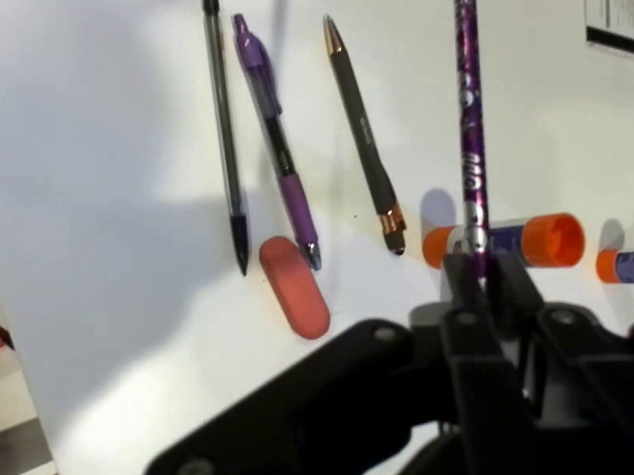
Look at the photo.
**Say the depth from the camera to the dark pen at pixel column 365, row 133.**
34.1 cm

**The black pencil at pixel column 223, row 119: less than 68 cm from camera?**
yes

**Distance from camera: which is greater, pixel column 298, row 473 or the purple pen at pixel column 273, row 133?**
the purple pen at pixel column 273, row 133

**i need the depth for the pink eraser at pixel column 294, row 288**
31.1 cm

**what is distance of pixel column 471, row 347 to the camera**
11.2 cm

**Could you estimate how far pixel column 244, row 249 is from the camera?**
30.9 cm

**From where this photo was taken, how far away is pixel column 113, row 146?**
29.0 cm

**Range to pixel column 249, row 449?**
9.1 cm

